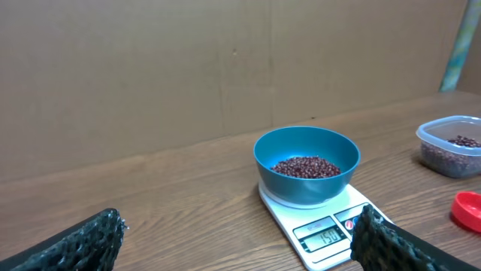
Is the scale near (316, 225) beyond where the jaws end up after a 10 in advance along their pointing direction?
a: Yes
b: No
b
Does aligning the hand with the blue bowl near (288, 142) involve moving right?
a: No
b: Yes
b
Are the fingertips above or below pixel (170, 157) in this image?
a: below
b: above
a
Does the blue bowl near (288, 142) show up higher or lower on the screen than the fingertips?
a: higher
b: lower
a
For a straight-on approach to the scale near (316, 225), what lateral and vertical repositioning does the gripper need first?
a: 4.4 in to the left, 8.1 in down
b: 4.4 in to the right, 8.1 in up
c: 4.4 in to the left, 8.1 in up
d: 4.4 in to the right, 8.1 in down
d
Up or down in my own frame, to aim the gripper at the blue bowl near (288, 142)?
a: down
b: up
a
